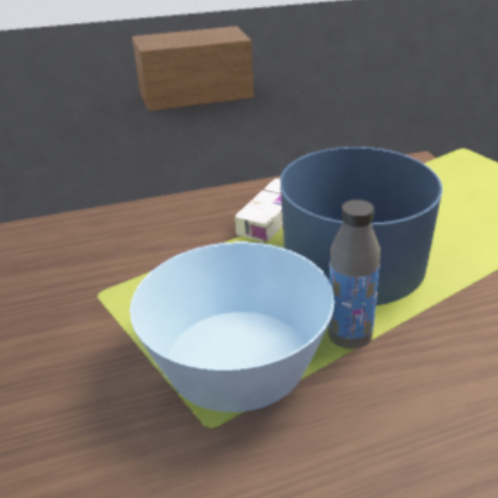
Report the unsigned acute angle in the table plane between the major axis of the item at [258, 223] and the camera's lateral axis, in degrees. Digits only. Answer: 61
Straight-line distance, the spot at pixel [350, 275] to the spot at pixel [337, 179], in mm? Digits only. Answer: 249
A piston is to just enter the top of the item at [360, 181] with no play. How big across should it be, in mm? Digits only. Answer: 185
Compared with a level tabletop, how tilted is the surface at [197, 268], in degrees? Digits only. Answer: 73
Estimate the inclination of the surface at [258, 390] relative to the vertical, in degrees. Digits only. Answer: 19
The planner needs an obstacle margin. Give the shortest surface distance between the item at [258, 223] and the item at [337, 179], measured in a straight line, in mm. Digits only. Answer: 32
